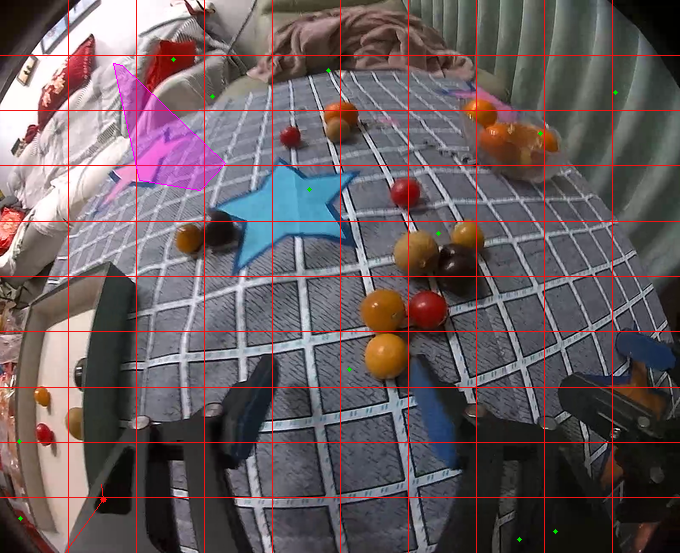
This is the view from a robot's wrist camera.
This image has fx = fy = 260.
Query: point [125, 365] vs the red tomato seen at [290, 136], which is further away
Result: red tomato seen at [290, 136]
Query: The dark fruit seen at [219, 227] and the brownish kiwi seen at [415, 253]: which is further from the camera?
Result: dark fruit
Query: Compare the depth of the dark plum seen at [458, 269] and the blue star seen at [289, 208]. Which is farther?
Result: blue star
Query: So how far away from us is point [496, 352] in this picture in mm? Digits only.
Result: 128
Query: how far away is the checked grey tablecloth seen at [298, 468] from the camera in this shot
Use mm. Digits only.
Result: 108
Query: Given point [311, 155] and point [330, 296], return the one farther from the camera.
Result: point [311, 155]
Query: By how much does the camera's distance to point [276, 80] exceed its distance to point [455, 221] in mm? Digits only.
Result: 397
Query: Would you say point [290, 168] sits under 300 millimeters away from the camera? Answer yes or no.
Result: Yes.
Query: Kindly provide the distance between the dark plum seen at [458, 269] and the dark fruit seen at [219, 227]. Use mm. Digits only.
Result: 163
